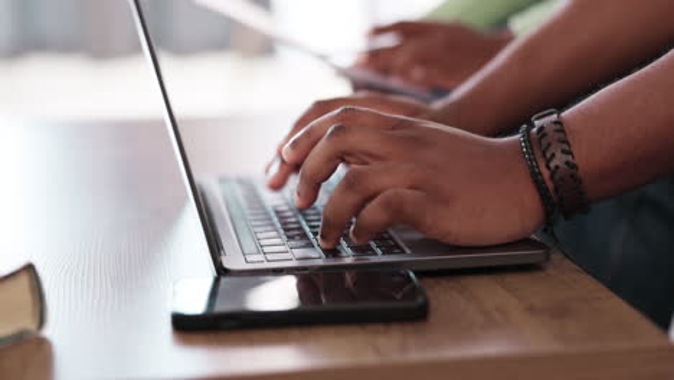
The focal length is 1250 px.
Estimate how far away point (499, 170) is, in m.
0.74
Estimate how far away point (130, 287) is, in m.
0.71
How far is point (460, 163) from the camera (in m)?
0.73
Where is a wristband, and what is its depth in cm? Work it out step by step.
Position in the image: (537, 174)
Opposite edges: (522, 125), (552, 225)
Size in pixels = √((552 − 522)² + (225 − 125)²) = 104 px
Actual size ≈ 6.1 cm
Distance = focal length × actual size ÷ size in pixels = 1250 × 6.1 ÷ 104 = 73.3 cm
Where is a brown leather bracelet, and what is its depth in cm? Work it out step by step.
Position in the image: (560, 163)
Opposite edges: (543, 112), (576, 212)
Size in pixels = √((576 − 543)² + (212 − 112)²) = 105 px
Actual size ≈ 6.3 cm
Distance = focal length × actual size ÷ size in pixels = 1250 × 6.3 ÷ 105 = 75.0 cm
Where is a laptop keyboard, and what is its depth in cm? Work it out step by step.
Position in the image: (295, 229)
Opposite edges: (241, 213), (406, 252)
Size in pixels = √((406 − 241)² + (252 − 213)²) = 170 px
Actual size ≈ 10.9 cm
Distance = focal length × actual size ÷ size in pixels = 1250 × 10.9 ÷ 170 = 80.1 cm
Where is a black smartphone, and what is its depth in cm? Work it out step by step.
Position in the image: (298, 298)
Opposite edges: (174, 304), (425, 295)
Size in pixels = √((425 − 174)² + (304 − 295)²) = 251 px
Actual size ≈ 13.2 cm
Distance = focal length × actual size ÷ size in pixels = 1250 × 13.2 ÷ 251 = 65.7 cm
